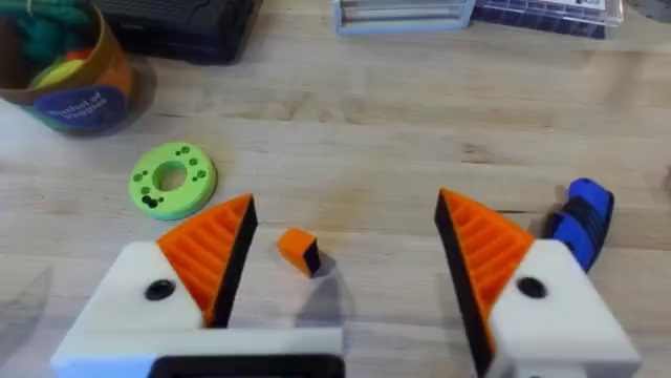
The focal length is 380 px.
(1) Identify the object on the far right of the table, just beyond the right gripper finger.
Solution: It is a blue, elongated object with black parts, lying on the wooden surface.
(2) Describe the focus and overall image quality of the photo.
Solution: The image is somewhat soft and low in detail, with slight blur throughout.
(3) how far away is the spot at pixel [457, 34] from the small orange wedge at [299, 252]
Answer in cm. Format: JSON
Solution: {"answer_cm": 39.2}
(4) How much distance lies between the spot at pixel [328, 265] and the spot at pixel [191, 211], point to point, in cm? Format: JSON
Solution: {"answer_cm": 15.8}
(5) Identify the one closer to the camera: the small orange wedge at [299, 252] or the spot at pixel [334, 132]. Format: JSON
Solution: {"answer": "small orange wedge at [299, 252]"}
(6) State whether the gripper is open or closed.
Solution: It is open.
(7) Let me know the depth of the spot at pixel [101, 140]. Answer in cm. Format: JSON
Solution: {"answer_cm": 45.9}
